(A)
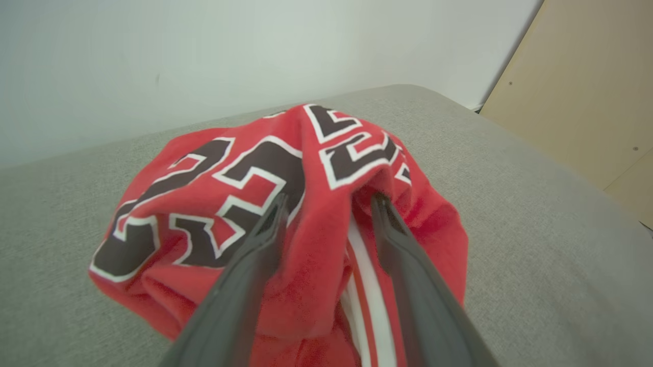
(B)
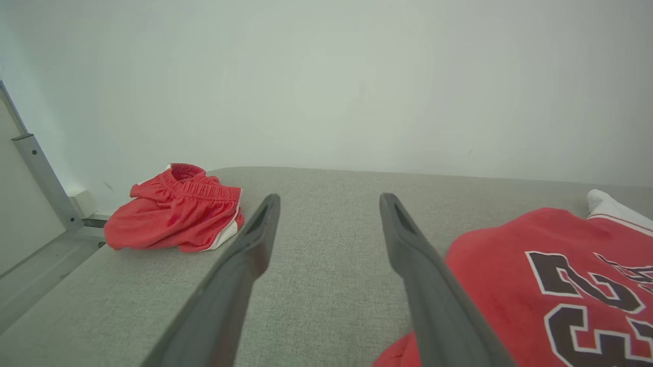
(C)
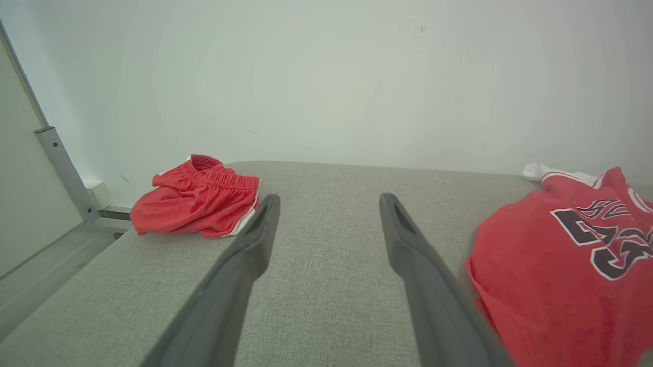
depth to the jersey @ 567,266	21.2 centimeters
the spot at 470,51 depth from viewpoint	50.5 centimeters
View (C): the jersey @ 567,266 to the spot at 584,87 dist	53.7 centimeters
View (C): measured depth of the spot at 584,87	50.0 centimeters
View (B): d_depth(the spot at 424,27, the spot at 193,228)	21.6 centimeters
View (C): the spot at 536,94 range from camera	52.1 centimeters
